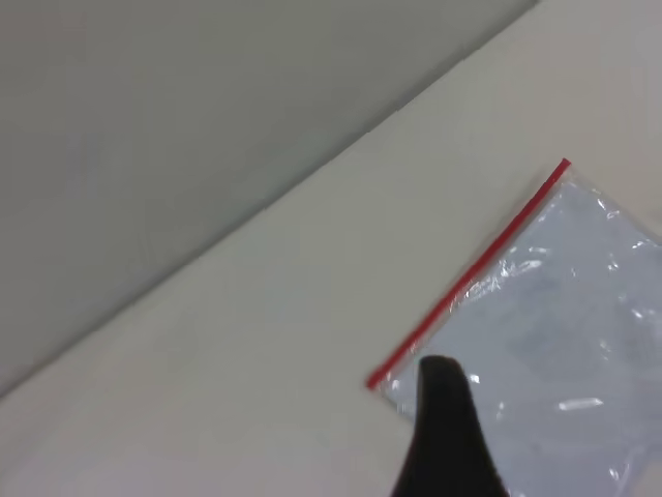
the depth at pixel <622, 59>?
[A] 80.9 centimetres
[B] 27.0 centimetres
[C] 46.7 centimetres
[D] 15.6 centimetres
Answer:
[A] 80.9 centimetres
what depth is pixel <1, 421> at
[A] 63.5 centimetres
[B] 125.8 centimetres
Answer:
[A] 63.5 centimetres
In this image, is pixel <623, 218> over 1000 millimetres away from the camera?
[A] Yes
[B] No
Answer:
[B] No
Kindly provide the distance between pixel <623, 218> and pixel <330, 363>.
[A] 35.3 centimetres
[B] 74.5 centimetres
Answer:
[A] 35.3 centimetres
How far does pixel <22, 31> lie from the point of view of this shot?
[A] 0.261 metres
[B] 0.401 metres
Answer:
[B] 0.401 metres
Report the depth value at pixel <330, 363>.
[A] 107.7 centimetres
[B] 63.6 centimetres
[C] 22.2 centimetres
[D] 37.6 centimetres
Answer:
[B] 63.6 centimetres
